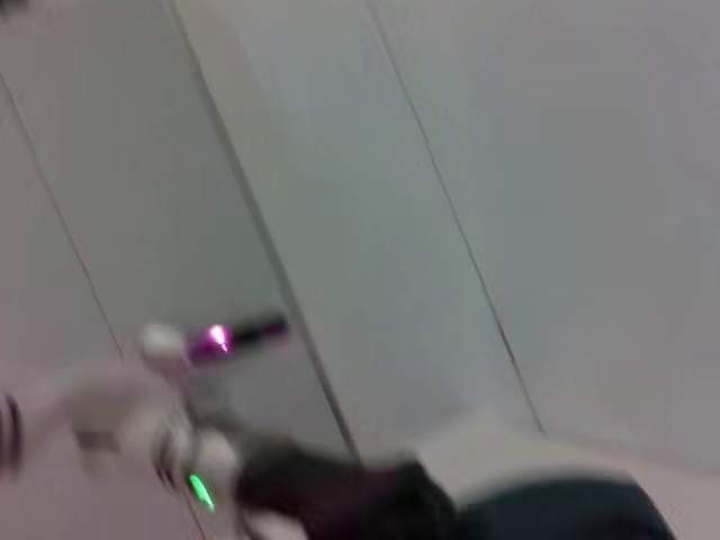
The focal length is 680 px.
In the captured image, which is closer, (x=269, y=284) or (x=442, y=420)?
(x=442, y=420)

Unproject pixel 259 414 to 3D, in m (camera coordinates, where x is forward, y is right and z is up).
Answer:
(1.367, -0.217, -0.285)

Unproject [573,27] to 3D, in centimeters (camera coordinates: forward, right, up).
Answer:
(50.9, 15.2, 18.1)

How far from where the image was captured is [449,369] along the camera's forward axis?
2.983ft

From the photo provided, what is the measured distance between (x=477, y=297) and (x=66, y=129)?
83.9 centimetres

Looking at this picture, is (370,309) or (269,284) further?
(269,284)

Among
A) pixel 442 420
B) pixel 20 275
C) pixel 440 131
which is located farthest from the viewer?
pixel 20 275

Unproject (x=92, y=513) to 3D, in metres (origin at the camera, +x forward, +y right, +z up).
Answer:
(1.282, -0.512, -0.450)

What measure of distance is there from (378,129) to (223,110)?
0.544 metres

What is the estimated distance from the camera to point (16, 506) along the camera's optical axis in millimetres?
1239

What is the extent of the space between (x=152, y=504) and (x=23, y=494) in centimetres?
22.7

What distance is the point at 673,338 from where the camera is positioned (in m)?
0.555

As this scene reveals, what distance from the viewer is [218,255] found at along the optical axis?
1.323m

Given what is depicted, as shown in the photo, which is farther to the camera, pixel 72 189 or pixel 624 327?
pixel 72 189

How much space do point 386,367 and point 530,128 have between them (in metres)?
0.588

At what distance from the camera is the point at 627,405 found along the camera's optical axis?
63.4cm

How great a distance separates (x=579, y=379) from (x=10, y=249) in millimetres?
992

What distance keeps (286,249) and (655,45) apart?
907 millimetres

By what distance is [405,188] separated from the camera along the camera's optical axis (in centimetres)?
81.9

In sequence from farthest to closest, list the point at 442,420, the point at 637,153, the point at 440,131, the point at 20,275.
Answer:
1. the point at 20,275
2. the point at 442,420
3. the point at 440,131
4. the point at 637,153

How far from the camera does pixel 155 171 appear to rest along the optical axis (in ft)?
4.181

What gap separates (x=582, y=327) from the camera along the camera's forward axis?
651 mm

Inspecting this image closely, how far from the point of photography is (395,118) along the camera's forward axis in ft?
2.532
